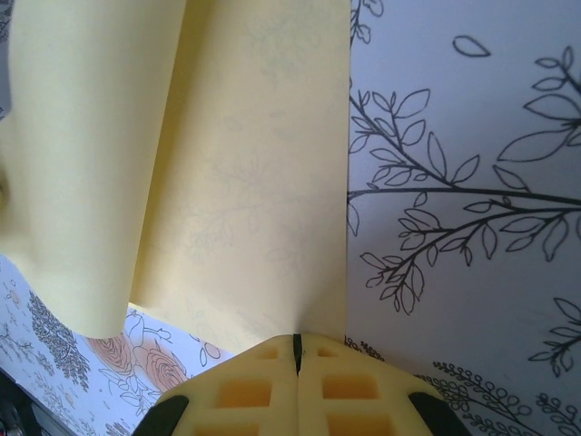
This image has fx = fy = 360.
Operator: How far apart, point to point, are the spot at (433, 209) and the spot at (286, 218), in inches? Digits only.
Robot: 1.3
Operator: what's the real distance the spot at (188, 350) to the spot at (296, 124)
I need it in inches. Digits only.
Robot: 3.6
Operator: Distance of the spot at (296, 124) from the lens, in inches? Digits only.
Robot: 2.9
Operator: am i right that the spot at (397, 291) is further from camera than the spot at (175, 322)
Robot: No.
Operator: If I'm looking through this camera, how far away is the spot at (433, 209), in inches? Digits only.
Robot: 2.5
